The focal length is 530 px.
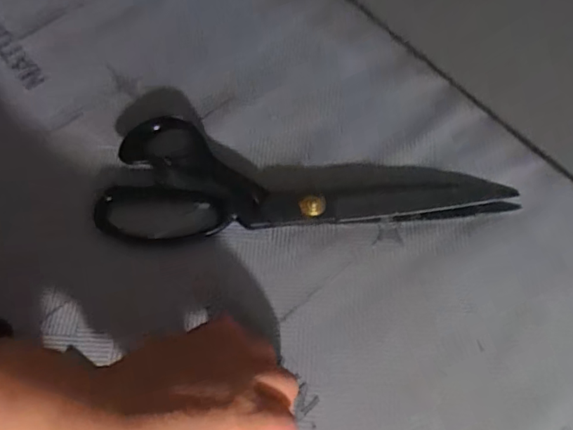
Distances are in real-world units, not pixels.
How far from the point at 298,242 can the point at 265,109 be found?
0.382ft

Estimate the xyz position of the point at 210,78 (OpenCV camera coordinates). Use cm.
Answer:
(-6.1, -11.0, 42.8)

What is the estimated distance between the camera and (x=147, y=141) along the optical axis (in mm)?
397

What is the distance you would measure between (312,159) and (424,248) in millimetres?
107

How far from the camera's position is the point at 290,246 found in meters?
0.37

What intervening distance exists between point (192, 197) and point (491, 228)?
8.54 inches

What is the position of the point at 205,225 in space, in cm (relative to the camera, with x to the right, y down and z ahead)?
(-5.7, 0.8, 37.6)

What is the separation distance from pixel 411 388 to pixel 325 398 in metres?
0.05

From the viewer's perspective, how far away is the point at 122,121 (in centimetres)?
41.7

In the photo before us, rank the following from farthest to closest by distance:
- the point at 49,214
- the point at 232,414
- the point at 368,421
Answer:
the point at 49,214, the point at 368,421, the point at 232,414

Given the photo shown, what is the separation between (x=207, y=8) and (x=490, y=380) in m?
0.36

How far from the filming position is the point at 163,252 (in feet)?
1.22

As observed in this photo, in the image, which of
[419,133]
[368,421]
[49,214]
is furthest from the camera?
[419,133]

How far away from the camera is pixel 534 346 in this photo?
342mm

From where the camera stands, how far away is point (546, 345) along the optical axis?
1.123 ft

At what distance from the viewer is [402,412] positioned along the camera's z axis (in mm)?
326

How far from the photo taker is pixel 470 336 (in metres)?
0.34

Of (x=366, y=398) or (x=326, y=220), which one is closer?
(x=366, y=398)

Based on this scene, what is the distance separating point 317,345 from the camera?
13.65 inches

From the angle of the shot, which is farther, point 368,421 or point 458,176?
point 458,176

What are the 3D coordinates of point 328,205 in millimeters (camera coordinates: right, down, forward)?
(30, -7, 378)

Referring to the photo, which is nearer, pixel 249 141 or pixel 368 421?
pixel 368 421

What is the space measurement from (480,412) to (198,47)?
0.34 m
